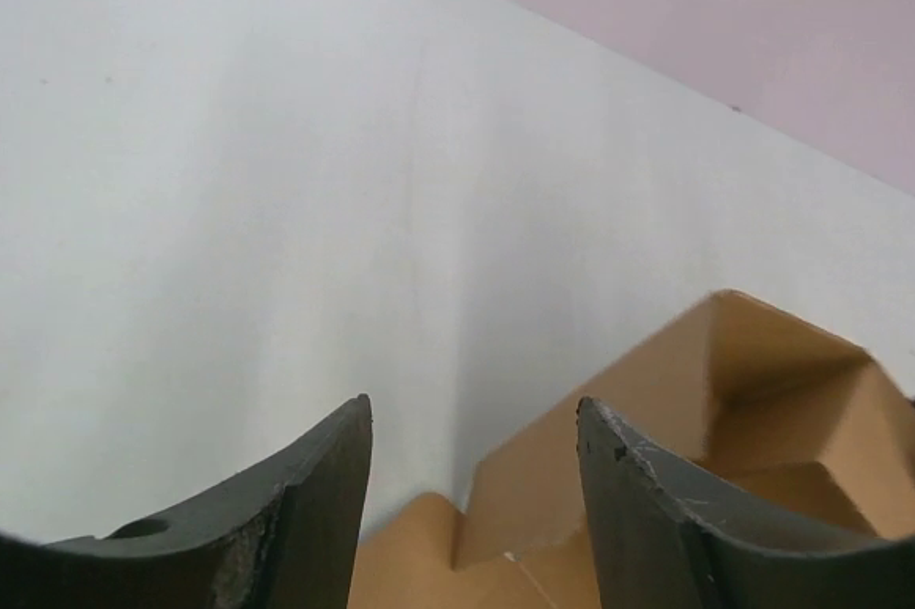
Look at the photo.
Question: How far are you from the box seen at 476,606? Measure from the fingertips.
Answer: 18.5 cm

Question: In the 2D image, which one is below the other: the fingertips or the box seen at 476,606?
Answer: the box seen at 476,606

